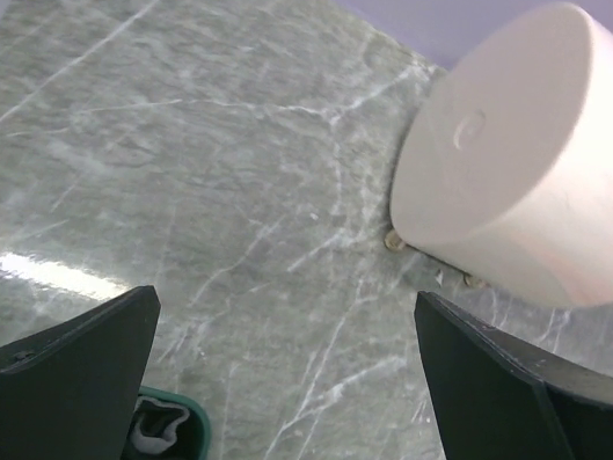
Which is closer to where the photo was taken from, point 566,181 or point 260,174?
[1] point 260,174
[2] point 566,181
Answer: 2
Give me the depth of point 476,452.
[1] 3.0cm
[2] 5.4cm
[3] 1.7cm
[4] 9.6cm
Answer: 4
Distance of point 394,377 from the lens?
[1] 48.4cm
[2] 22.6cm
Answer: 1
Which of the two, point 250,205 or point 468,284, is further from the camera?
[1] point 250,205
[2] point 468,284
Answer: 2
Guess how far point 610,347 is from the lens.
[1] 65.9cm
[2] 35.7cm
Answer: 1
